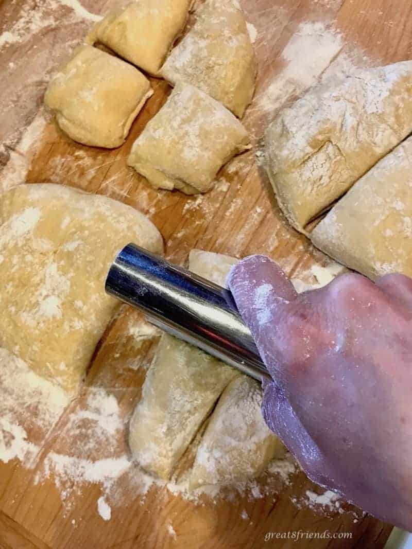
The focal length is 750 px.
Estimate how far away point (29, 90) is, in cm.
44.2
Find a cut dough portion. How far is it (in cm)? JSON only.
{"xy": [192, 404], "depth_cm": 37.5}
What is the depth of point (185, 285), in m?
0.356
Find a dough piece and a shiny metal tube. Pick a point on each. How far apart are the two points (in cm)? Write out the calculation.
Dough piece: pixel (178, 390), depth ≈ 37.4 cm
Shiny metal tube: pixel (184, 308), depth ≈ 35.3 cm
Offset in the image plane ≈ 4.2 cm
Depth offset = 37.4 - 35.3 = 2.1 cm
Distance = sqrt(offset in the image plane^2 + depth offset^2) = sqrt(4.2^2 + 2.1^2) = 4.7 cm
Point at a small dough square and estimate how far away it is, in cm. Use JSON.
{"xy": [188, 142], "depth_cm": 39.9}
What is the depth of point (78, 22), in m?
0.450
